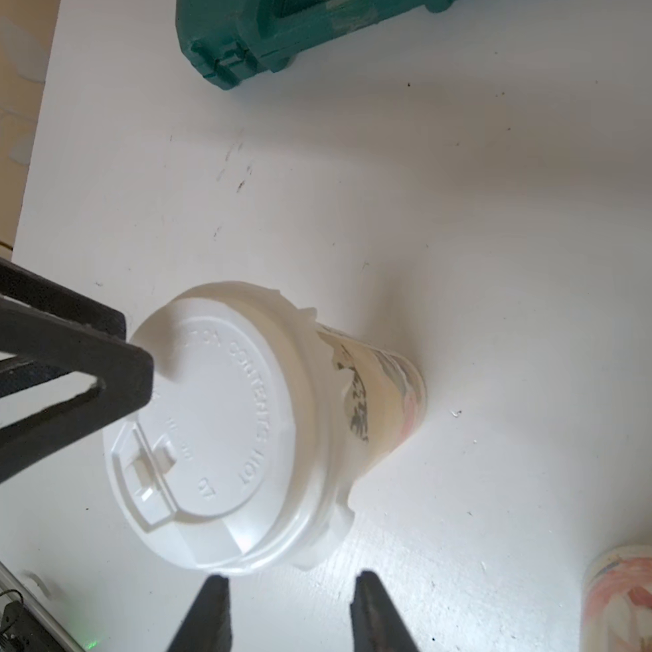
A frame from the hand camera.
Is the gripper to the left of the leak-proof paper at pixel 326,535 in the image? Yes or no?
yes
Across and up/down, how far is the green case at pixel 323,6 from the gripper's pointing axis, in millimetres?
23 mm right, 143 mm up
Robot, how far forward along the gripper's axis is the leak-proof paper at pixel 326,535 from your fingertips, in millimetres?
41 mm
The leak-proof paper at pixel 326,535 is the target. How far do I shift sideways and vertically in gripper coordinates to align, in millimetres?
13 mm right, 27 mm down
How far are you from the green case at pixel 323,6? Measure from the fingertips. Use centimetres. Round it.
32 cm
